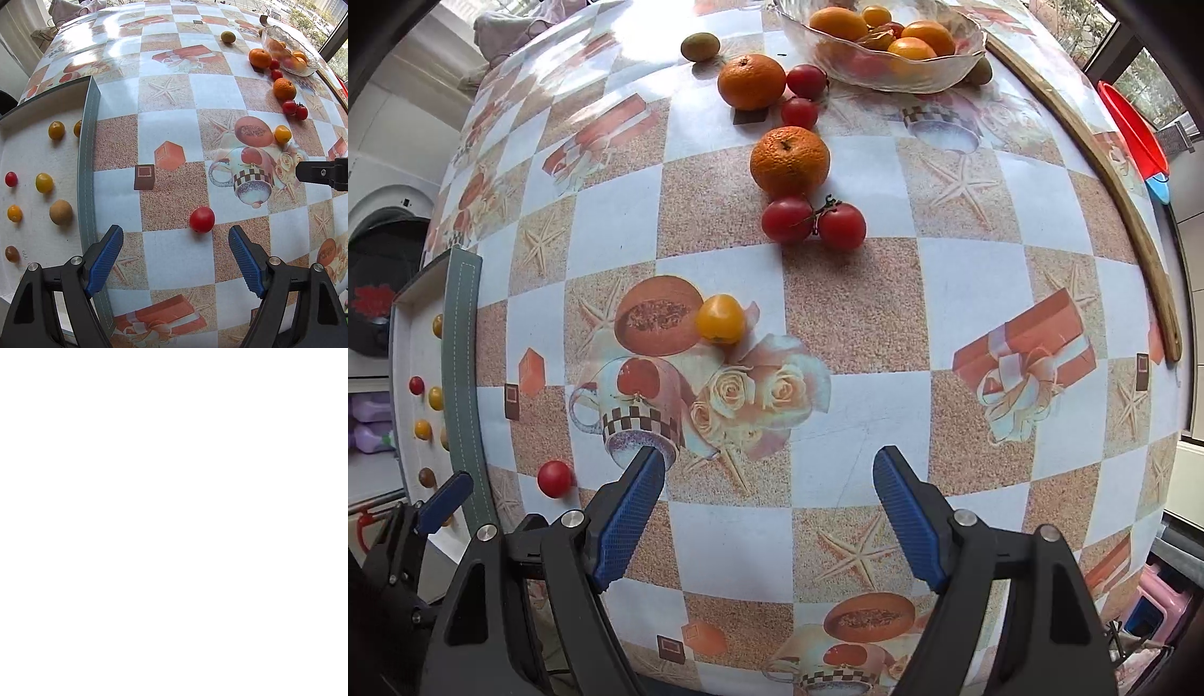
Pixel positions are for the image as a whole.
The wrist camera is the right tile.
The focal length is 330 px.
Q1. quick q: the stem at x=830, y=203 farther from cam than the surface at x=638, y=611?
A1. No

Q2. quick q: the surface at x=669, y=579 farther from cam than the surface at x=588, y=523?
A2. Yes

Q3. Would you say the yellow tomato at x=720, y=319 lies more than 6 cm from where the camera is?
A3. Yes

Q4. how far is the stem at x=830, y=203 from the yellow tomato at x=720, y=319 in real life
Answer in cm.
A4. 6.9

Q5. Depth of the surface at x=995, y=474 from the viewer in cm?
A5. 13.1

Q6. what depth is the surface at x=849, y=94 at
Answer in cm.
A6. 14.1

